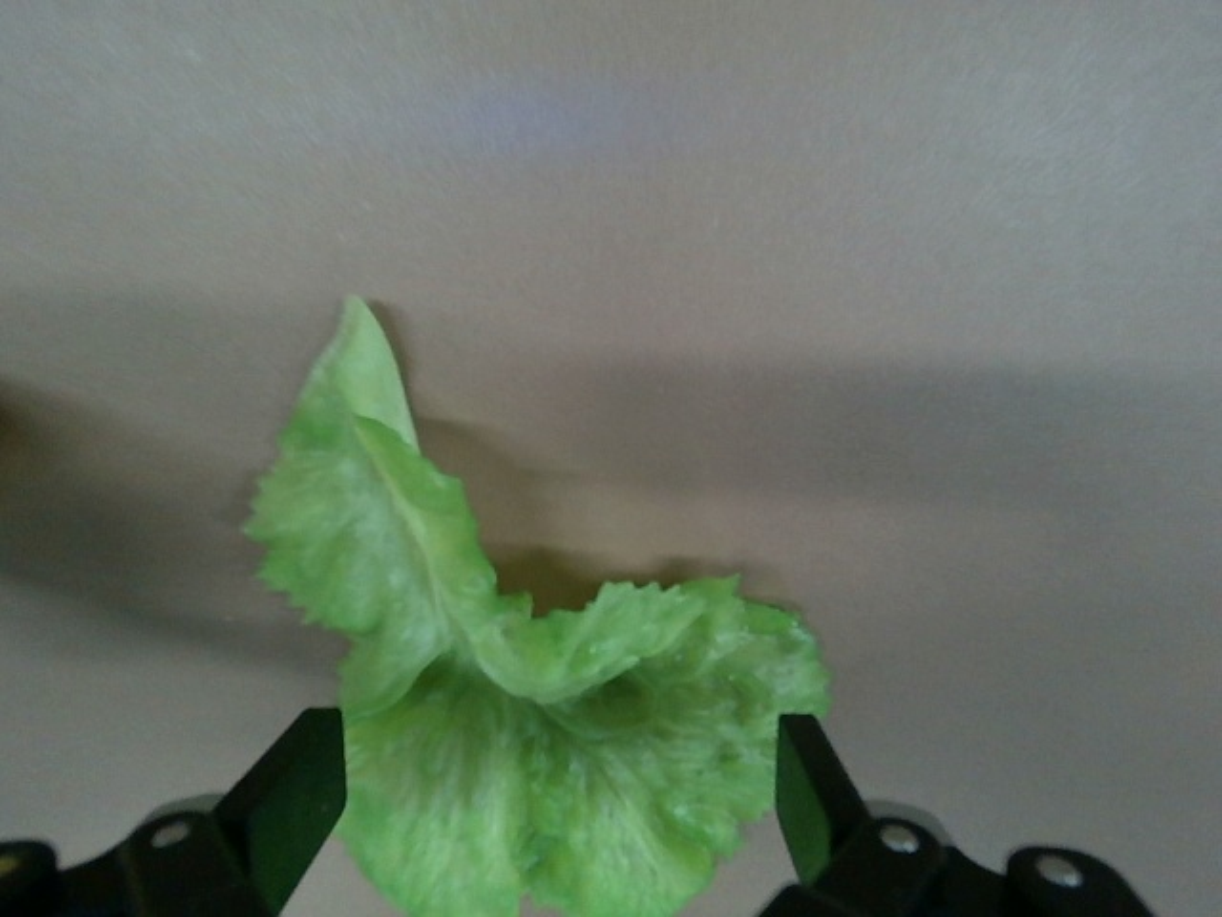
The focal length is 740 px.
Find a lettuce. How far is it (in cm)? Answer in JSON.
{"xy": [569, 759], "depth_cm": 18.4}
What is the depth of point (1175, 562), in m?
0.186
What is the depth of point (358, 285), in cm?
16.3
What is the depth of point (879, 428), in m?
0.175
